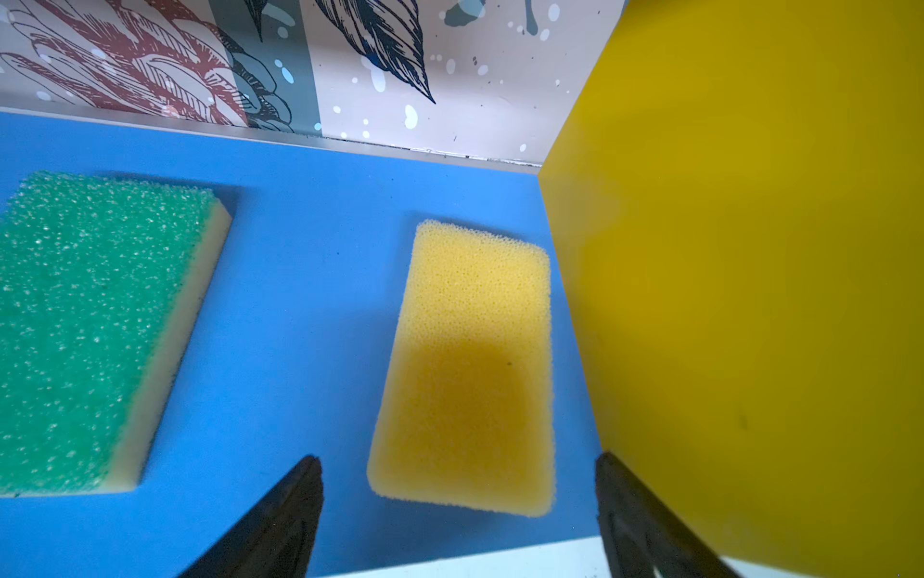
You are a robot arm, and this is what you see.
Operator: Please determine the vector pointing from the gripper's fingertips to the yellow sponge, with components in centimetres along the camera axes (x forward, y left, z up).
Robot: (4.4, -0.5, 2.0)
